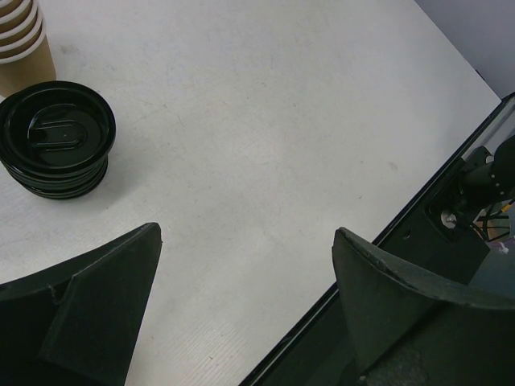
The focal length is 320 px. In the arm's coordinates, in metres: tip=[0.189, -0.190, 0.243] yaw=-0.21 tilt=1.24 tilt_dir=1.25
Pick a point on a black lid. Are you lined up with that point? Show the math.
Black lid: pixel (58, 128)
Where the gripper would land if lowered vertically: (191, 274)
Gap right in the image ~ -0.137 m
Gap up in the image ~ 0.115 m
Image right, in the arm's axes = (cos(yaw), sin(yaw)) = (cos(-0.21), sin(-0.21)) = (0.978, -0.208)
Image up, in the arm's axes = (-sin(yaw), cos(yaw)) = (0.208, 0.978)
Move = gap right * image right + gap up * image up = -0.137 * (0.978, -0.208) + 0.115 * (0.208, 0.978) = (-0.110, 0.141) m
Target = tip + move = (0.189, -0.190) + (-0.110, 0.141) = (0.079, -0.049) m
Distance to move = sqrt((-0.110)**2 + 0.141**2) = 0.179 m
Lined up (within 0.02 m)? 0.179 >= 0.02, so no
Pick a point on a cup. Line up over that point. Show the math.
Cup: pixel (18, 32)
Where the gripper would land if lowered vertically: (191, 274)
Gap right in the image ~ -0.173 m
Gap up in the image ~ 0.183 m
Image right, in the arm's axes = (cos(yaw), sin(yaw)) = (cos(-0.21), sin(-0.21)) = (0.978, -0.208)
Image up, in the arm's axes = (-sin(yaw), cos(yaw)) = (0.208, 0.978)
Move = gap right * image right + gap up * image up = -0.173 * (0.978, -0.208) + 0.183 * (0.208, 0.978) = (-0.131, 0.215) m
Target = tip + move = (0.189, -0.190) + (-0.131, 0.215) = (0.058, 0.025) m
Distance to move = sqrt((-0.131)**2 + 0.215**2) = 0.252 m
Lined up to begin with (within 0.02 m)? 0.252 >= 0.02, so no
